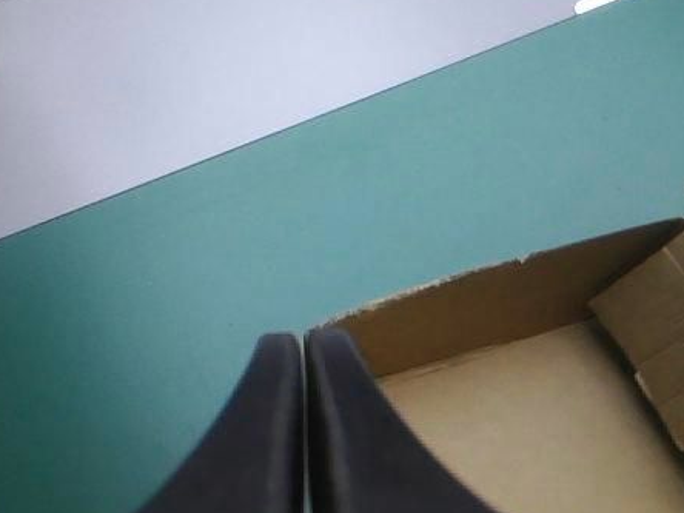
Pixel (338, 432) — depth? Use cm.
8.9 centimetres
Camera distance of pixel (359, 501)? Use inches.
3.0 inches
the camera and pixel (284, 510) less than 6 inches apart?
yep
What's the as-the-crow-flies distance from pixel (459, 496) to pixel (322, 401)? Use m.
0.025 metres
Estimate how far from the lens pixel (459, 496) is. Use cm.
7.6 centimetres
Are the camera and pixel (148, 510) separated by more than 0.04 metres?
yep
